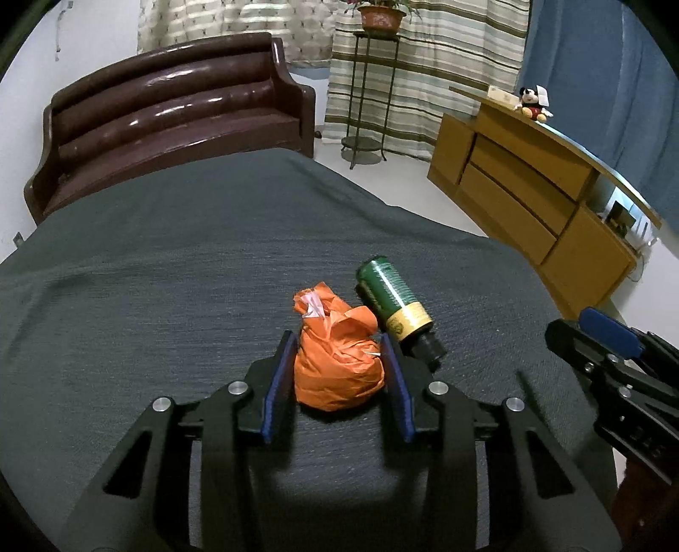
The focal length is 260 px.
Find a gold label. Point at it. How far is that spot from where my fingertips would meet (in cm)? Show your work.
Where the fingertips would meet: at (340, 343), depth ≈ 13.1 cm
Gold label: at (409, 321), depth ≈ 13.5 cm
Ahead = object depth − fingertip depth = 13.5 − 13.1 = 0.4 cm
Right of the fingertips ≈ 3.7 cm
Down from the fingertips ≈ -1.0 cm
Straight-line distance = √(ahead² + right² + down²) = √(0.4² + 3.7² + (-1.0)²) = 3.9 cm
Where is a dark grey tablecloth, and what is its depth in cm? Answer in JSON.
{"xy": [169, 276], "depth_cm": 16.4}
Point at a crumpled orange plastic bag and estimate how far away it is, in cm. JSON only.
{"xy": [337, 361], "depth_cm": 9.8}
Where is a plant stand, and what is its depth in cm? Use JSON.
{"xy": [362, 144], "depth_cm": 163.8}
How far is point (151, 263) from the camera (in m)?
0.169
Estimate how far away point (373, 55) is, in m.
1.349
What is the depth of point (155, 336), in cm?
13.2
